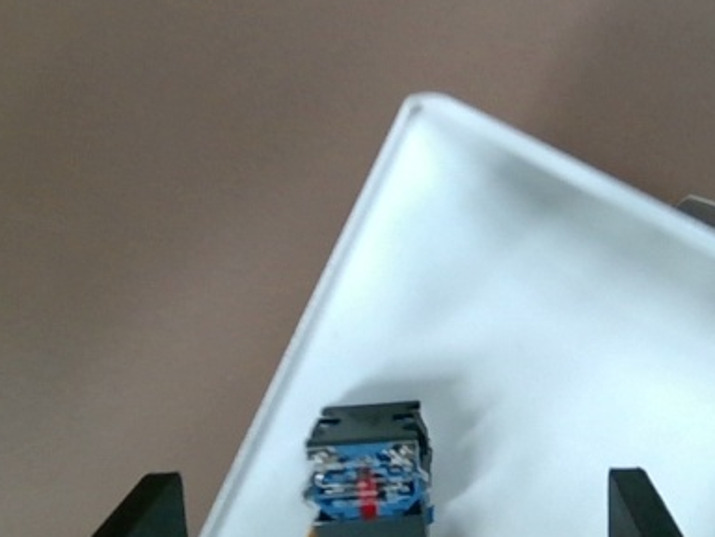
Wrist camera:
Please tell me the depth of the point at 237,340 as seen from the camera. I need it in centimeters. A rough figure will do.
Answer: 40 cm
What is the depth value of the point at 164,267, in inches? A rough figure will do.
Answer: 15 in
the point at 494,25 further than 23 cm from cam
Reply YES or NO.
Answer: YES
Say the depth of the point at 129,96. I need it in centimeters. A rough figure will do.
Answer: 37 cm
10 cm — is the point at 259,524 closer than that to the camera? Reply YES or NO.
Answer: NO
